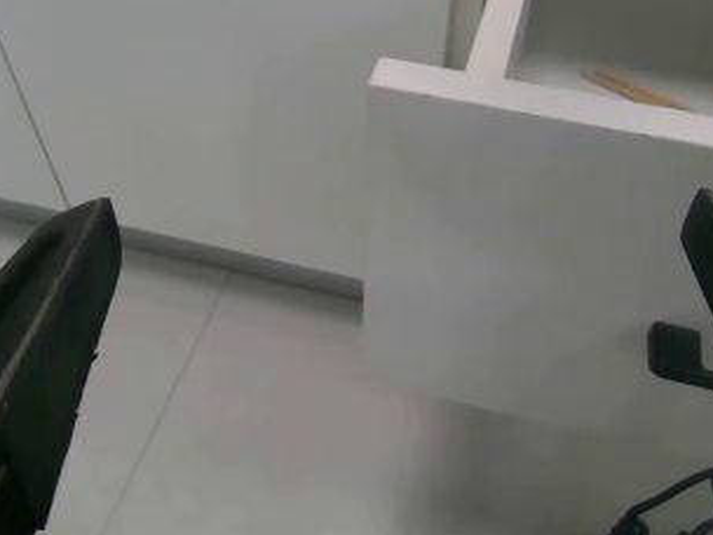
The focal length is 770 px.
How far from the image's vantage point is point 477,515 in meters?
0.708

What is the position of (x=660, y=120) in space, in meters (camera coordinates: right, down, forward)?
(0.106, -0.052, 0.276)

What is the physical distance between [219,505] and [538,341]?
0.447 m

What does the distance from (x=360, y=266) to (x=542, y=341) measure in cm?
36.3

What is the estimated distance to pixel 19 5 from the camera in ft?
1.956

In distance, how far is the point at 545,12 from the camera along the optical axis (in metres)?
0.608

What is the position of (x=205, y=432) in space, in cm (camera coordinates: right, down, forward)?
(-14.9, 16.1, 75.8)

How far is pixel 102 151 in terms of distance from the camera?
0.696 metres

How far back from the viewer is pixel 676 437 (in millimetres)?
397

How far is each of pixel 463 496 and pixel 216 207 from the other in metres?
0.347

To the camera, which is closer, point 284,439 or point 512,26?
point 512,26

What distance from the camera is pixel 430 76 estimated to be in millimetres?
286

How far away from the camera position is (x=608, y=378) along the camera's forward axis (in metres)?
0.377

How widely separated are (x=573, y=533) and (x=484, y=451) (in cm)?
10.5

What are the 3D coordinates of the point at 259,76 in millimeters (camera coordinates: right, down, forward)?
(-75, -144, 586)

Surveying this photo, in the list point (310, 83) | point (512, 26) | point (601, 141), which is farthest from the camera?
point (310, 83)

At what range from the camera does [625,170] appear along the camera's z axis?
285 mm

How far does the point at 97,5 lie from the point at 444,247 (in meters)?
0.382

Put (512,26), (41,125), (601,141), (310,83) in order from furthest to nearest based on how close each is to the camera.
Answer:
1. (41,125)
2. (310,83)
3. (512,26)
4. (601,141)

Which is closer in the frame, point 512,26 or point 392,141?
point 392,141

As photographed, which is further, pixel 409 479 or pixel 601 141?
pixel 409 479

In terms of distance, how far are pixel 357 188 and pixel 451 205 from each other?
1.095ft

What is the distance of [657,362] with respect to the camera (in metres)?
0.335
